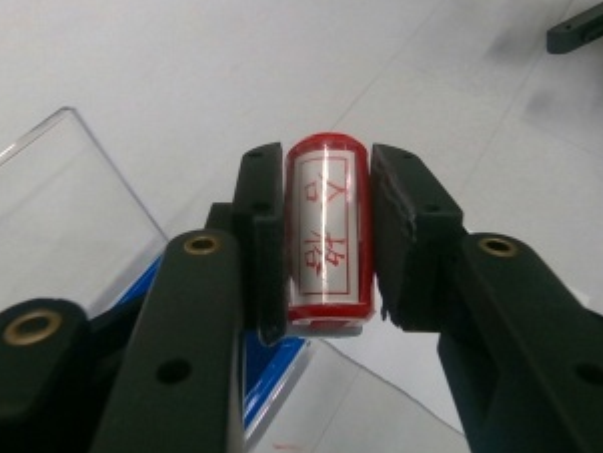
distance from camera to pixel (27, 173) = 25 centimetres
closest to lens, pixel (427, 193) or pixel (547, 229) = pixel (427, 193)
pixel (149, 81) depth estimate = 30 centimetres
camera-to-pixel (551, 151) distance = 29 centimetres
camera distance pixel (459, 21) minus pixel (255, 253) = 28 centimetres
